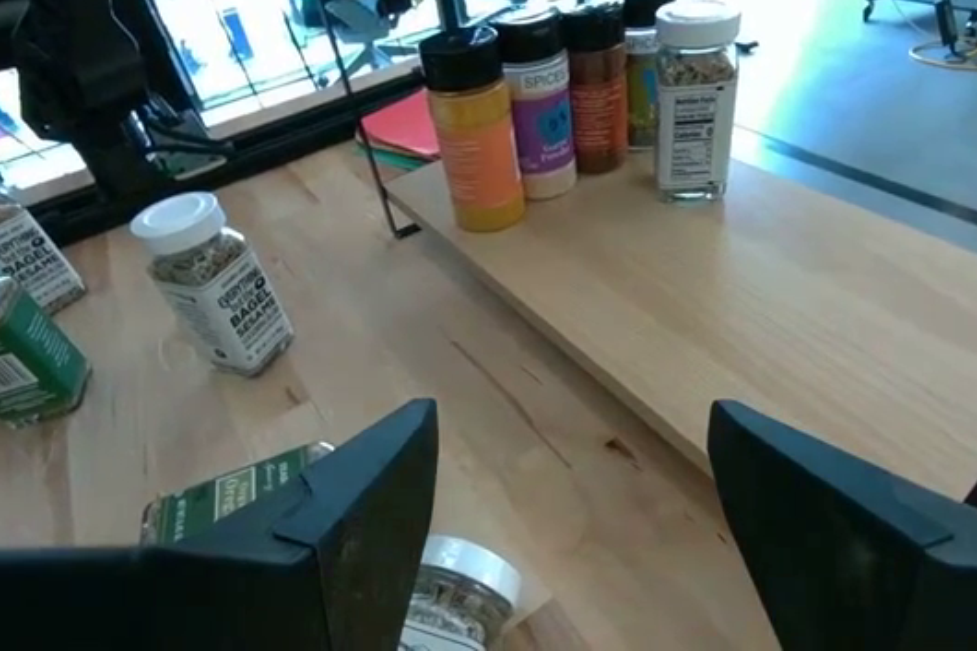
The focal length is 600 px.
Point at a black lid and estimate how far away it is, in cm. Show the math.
Position in the image: (459, 52)
Opposite edges: (423, 65), (497, 54)
Apparent size = √((497 − 423)² + (65 − 54)²) = 75 px
Actual size ≈ 4.0 cm
Depth = focal length × actual size / apparent size = 600 × 4.0 / 75 = 32.0 cm
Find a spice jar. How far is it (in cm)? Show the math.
Position in the image: (697, 21)
Opposite edges: (661, 99), (735, 100)
Apparent size = √((735 − 661)² + (100 − 99)²) = 74 px
Actual size ≈ 4.0 cm
Depth = focal length × actual size / apparent size = 600 × 4.0 / 74 = 32.4 cm
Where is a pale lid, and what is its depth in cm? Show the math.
Position in the image: (176, 224)
Opposite edges: (142, 241), (218, 203)
Apparent size = √((218 − 142)² + (241 − 203)²) = 85 px
Actual size ≈ 4.2 cm
Depth = focal length × actual size / apparent size = 600 × 4.2 / 85 = 29.6 cm
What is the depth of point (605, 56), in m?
0.365
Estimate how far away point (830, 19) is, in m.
3.012
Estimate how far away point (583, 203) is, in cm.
39.0
